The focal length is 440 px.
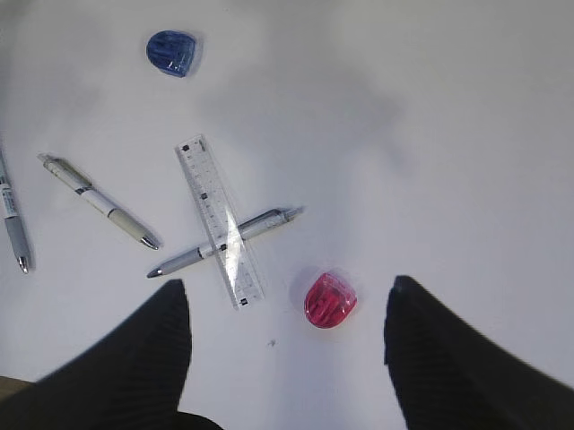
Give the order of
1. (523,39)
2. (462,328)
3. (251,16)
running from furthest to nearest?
(251,16)
(523,39)
(462,328)

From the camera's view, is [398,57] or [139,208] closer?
[398,57]

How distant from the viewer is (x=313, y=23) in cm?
39.3

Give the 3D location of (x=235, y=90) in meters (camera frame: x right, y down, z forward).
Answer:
(-0.049, -0.098, 0.402)

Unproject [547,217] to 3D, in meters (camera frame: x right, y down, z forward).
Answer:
(0.205, 0.015, 0.352)

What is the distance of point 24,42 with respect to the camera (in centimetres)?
44.1

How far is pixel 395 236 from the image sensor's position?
0.371m

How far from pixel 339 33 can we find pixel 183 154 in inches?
6.96

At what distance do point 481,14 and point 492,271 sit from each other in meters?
0.213

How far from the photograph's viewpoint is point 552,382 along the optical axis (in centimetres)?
7.1

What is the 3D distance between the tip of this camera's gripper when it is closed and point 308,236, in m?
0.263

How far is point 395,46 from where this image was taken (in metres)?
0.380

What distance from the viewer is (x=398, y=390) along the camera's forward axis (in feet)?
0.360

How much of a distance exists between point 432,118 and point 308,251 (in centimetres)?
15.4

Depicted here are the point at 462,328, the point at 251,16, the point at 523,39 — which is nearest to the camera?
the point at 462,328

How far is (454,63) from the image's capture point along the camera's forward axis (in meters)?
0.371

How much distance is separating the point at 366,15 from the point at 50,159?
32.2cm

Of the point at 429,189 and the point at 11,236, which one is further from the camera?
the point at 11,236

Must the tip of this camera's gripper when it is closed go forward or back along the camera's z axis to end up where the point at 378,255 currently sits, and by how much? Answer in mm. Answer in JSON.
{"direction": "forward", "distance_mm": 251}

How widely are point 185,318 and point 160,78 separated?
346 millimetres

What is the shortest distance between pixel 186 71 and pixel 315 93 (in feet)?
0.397

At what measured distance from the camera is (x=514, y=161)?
0.359 metres

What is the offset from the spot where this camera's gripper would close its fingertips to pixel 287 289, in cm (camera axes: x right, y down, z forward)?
(0.0, 5.5, 26.3)

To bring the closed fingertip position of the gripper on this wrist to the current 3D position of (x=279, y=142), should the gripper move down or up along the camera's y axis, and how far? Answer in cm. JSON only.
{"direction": "up", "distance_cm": 7.5}

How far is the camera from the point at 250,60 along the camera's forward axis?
0.401m

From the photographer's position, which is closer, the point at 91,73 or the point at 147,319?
the point at 147,319

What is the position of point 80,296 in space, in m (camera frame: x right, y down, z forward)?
(-0.195, 0.092, 0.415)
